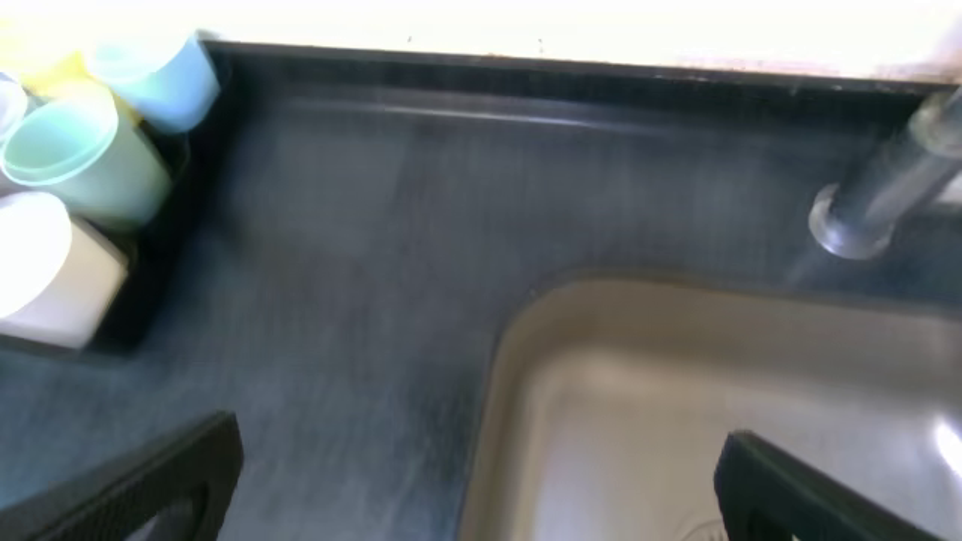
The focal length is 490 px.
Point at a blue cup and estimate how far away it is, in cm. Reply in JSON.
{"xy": [151, 75], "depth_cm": 34.6}
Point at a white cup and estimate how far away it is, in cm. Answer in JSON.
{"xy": [44, 271], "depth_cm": 27.3}
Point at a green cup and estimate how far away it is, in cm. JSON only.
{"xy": [83, 158], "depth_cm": 30.5}
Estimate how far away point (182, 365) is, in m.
0.333
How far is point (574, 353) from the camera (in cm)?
32.0
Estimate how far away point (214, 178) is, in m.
0.395
